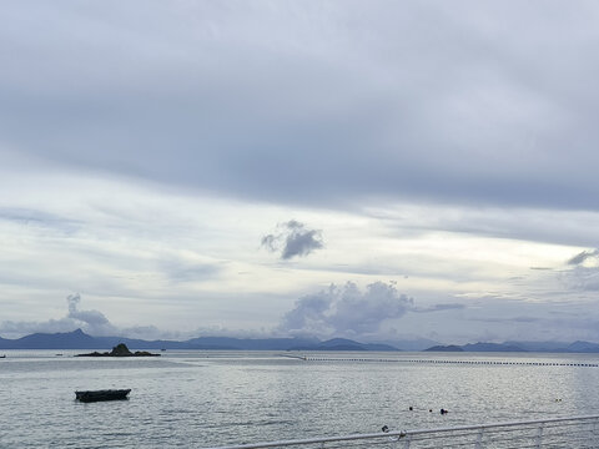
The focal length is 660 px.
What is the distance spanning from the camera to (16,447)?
163 ft

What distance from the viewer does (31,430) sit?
5848 cm

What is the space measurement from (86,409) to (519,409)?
48304 mm

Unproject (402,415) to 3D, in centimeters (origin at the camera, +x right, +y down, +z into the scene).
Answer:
(1041, 1925, 6531)

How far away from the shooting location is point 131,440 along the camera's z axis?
5207 centimetres

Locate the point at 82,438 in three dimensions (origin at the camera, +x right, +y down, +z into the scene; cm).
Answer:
(-1691, 1691, 5418)

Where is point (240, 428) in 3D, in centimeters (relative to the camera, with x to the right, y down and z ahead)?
(-492, 1740, 5698)

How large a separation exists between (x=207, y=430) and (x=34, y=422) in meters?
19.2

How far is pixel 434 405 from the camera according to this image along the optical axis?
2997 inches

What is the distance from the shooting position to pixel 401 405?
75.8 meters

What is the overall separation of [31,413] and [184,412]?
1562cm

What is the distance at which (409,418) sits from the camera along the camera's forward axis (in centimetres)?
6313

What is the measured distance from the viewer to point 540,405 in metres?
76.3

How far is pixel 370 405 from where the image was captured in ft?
245

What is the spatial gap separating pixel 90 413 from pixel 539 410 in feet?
159

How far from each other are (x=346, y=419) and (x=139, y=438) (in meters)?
19.0

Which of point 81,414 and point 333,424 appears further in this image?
point 81,414

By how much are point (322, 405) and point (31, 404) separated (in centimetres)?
3456

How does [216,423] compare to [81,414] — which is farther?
[81,414]

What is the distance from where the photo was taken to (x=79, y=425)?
2439 inches

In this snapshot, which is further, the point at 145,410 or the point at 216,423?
the point at 145,410
